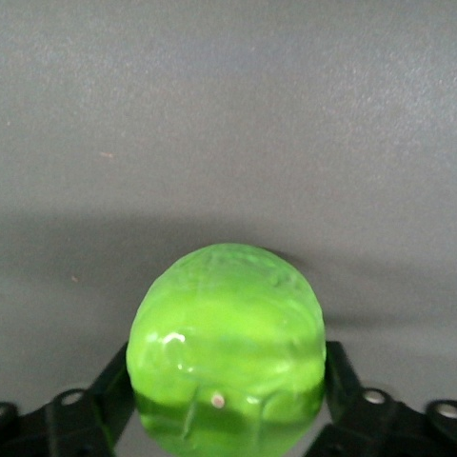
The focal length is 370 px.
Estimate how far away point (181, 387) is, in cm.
11.1
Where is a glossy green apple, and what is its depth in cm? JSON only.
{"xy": [227, 347], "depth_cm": 11.0}
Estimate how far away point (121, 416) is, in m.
0.129
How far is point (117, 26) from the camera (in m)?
0.163
